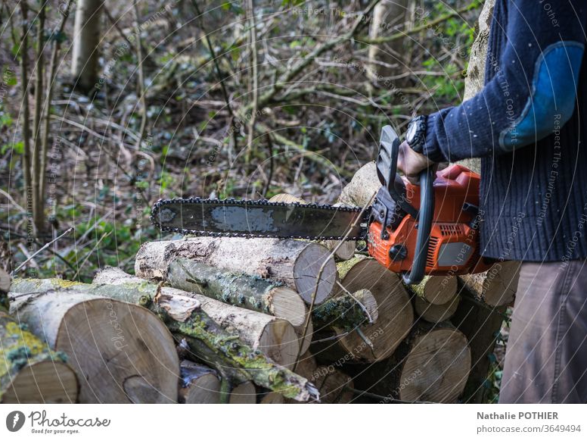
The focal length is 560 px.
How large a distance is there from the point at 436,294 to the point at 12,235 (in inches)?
131

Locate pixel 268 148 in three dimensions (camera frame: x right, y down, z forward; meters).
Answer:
(-0.23, -0.66, 5.09)

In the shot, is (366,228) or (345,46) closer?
(366,228)

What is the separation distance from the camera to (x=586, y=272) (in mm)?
1658

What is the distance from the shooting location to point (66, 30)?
6.70m

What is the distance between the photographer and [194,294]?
227cm

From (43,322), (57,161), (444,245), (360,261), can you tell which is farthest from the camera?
(57,161)

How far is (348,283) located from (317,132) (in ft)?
10.7

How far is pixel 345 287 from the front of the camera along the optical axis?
2.25 m

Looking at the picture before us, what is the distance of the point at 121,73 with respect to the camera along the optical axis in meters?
6.70

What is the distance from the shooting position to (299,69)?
5.04 meters

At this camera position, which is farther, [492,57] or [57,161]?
[57,161]

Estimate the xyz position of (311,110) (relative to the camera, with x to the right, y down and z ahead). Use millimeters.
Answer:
(174, -1074, 5473)

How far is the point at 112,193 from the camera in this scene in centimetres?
493

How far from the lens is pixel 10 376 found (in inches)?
55.0

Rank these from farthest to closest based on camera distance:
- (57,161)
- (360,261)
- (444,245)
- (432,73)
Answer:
1. (57,161)
2. (432,73)
3. (360,261)
4. (444,245)

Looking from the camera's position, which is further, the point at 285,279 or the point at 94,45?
the point at 94,45

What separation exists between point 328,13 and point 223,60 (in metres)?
1.24

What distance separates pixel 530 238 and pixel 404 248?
0.40 metres

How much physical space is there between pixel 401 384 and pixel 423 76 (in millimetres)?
3903

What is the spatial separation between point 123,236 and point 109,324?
2.74m

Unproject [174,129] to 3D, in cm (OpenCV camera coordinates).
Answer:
(-124, -95, 583)

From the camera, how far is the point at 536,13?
1.47m
